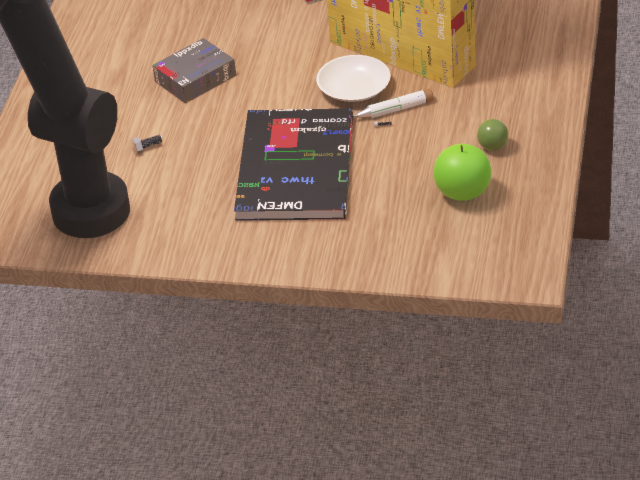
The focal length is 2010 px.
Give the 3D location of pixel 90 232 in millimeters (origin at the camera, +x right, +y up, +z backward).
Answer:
(-279, 9, -2446)

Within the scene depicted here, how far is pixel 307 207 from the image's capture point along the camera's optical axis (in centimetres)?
244.8

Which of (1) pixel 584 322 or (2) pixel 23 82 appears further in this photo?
(1) pixel 584 322

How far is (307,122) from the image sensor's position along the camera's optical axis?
8.439 ft

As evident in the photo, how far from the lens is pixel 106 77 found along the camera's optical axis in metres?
2.700

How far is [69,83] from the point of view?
7.571 ft

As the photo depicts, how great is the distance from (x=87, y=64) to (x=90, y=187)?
0.347m

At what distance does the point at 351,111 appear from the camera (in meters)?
2.583

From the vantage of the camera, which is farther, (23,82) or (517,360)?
(517,360)

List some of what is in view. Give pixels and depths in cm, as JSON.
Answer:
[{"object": "box", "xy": [194, 70], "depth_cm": 265.0}, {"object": "ball", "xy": [492, 134], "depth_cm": 250.1}]

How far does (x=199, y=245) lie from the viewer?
2433 millimetres

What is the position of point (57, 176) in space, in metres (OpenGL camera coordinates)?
(-0.333, 0.080, -2.550)

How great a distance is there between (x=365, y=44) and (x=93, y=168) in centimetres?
46.2

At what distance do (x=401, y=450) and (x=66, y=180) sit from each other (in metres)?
0.909

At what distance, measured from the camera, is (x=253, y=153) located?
8.310ft

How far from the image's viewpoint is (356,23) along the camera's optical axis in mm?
2669

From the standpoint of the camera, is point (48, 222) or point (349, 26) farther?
point (349, 26)

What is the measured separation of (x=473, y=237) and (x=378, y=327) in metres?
0.934
